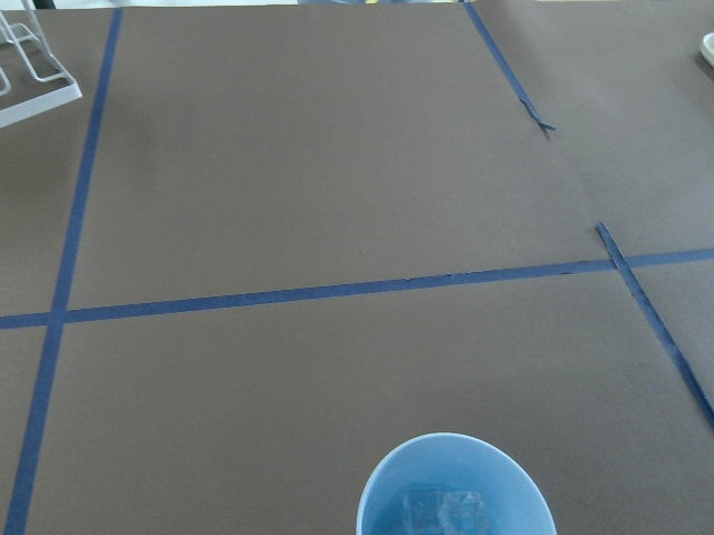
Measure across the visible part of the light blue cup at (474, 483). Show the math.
Actual span ≈ 6.8 cm
Edge pixels: (366, 483), (534, 483)
Apparent span = 534 - 366 = 168 px
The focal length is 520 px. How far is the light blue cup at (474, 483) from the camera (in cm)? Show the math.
Depth = focal length · actual span / apparent span = 520 · 6.8 / 168 = 21.0 cm
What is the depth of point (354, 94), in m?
0.50
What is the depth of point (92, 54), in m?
0.51
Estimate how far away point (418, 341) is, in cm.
34.3
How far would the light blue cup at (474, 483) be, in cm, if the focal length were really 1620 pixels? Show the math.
Depth = focal length · actual span / apparent span = 1620 · 6.8 / 168 = 65.6 cm
